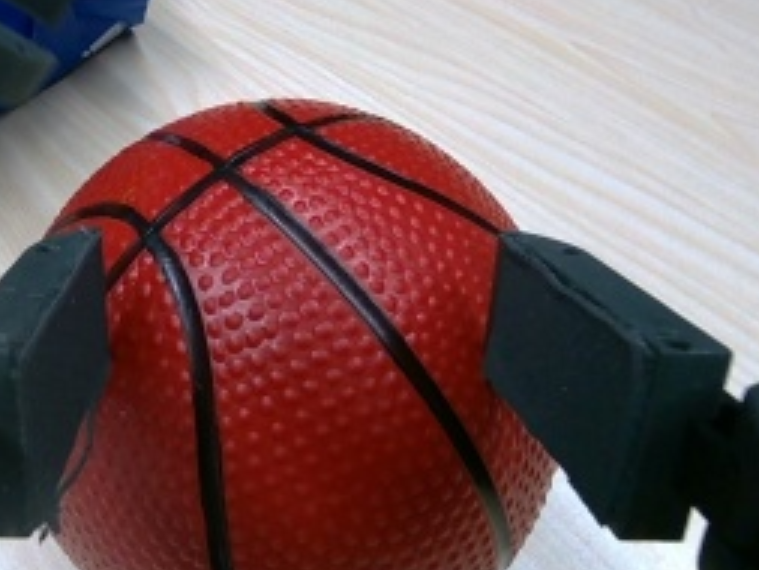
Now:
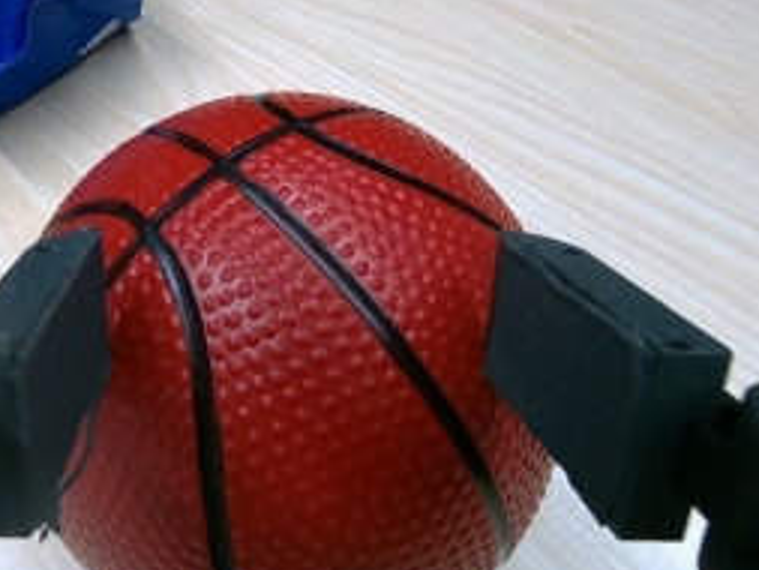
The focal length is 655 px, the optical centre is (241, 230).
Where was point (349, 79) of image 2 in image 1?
[352, 89]
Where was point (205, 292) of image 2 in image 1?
moved
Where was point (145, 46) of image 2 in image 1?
[148, 51]
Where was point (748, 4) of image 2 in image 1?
[744, 27]
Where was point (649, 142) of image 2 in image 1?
[647, 161]
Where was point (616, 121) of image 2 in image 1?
[615, 139]
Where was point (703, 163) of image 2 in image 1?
[700, 183]
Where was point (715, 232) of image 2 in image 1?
[711, 251]
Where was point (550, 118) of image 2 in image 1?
[550, 134]
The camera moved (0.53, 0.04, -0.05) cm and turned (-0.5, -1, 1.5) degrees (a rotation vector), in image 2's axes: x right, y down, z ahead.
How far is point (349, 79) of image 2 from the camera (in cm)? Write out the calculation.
Match in image 1: (352, 89)
Lens distortion: small
Without the rotation = (352, 89) rotated by (0.5, 1, -1.5) degrees = (360, 80)
Parallax in x = 360 - 349 = 11 px
Pixels from centre = 360 - 241 = 119 px
Depth = (focal length * move right - pixels from centre * move ahead) / parallax = (655 * 0.53 - 119 * (-0.05)) / 11 = (347.15 - (-5.95)) / 11 = 353.1 / 11 = 32.1 cm
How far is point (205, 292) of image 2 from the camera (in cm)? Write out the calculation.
Match in image 1: it moved, so can't triangulate
Depth by eye ~ 9.5 cm
